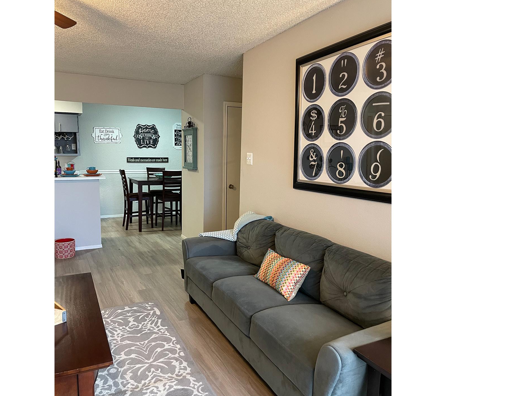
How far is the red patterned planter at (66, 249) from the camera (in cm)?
455.1
